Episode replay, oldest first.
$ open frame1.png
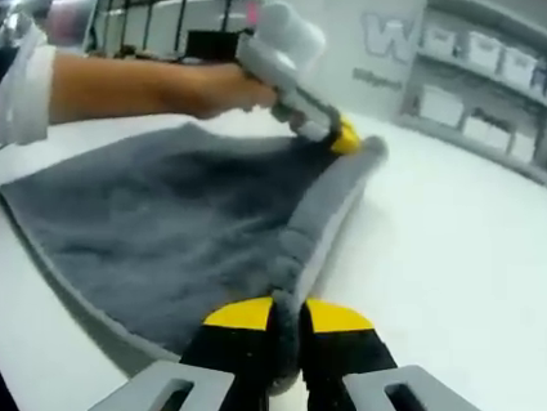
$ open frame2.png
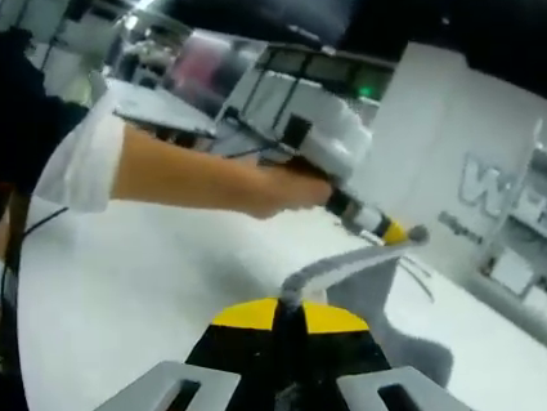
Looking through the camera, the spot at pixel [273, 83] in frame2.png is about 4.76 meters away.
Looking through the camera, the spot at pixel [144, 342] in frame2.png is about 0.21 meters away.
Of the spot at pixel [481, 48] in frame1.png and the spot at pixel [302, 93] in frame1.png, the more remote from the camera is the spot at pixel [481, 48] in frame1.png.
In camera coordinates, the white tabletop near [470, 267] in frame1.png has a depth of 0.25 meters.
